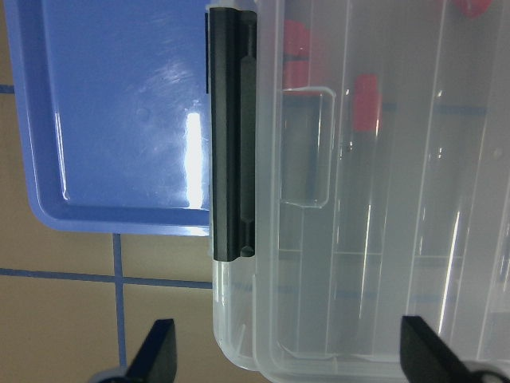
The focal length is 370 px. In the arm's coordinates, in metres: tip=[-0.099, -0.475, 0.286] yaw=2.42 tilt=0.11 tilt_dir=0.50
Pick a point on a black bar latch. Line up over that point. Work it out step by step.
Black bar latch: pixel (231, 27)
Spot straight below the gripper: (277, 189)
Gap right in the image ≈ -0.031 m
Gap up in the image ≈ 0.144 m
Image right, in the arm's axes = (cos(yaw), sin(yaw)) = (cos(2.42), sin(2.42)) = (-0.751, 0.661)
Image up, in the arm's axes = (-sin(yaw), cos(yaw)) = (-0.661, -0.751)
Move = gap right × image right + gap up × image up = -0.031 × (-0.751, 0.661) + 0.144 × (-0.661, -0.751) = (-0.072, -0.129) m
New position = tip + move = (-0.099, -0.475) + (-0.072, -0.129) = (-0.171, -0.604) m
Length of the move = √((-0.072)² + (-0.129)²) = 0.148 m
Lined up before moving (within 0.02 m)? 0.148 ≥ 0.02, so no
